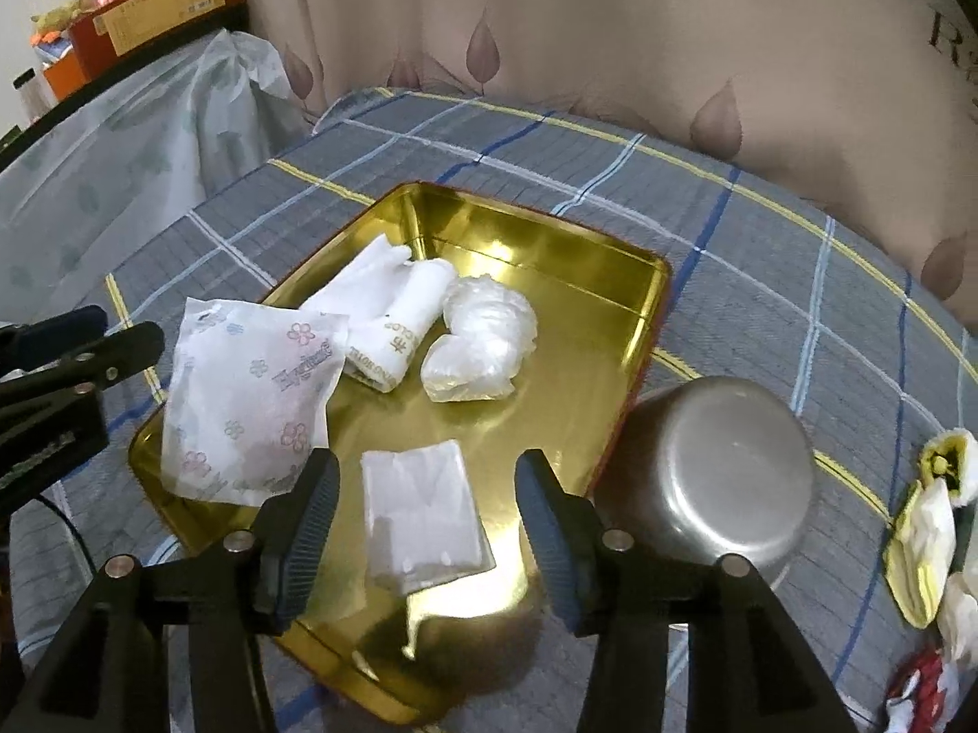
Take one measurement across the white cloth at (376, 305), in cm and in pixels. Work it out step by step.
Actual size ≈ 5.8 cm
Edges: (333, 279), (425, 334)
Size in the image = sqrt((425 - 333)^2 + (334 - 279)^2) = 107 px
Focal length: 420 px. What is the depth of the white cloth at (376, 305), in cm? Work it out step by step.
Distance = focal length * actual size / size in the image = 420 * 5.8 / 107 = 22.8 cm
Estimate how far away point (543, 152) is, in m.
0.349
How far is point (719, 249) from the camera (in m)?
0.251
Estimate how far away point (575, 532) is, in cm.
8.0
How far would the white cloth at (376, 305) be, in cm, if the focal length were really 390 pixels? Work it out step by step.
Distance = focal length * actual size / size in the image = 390 * 5.8 / 107 = 21.1 cm
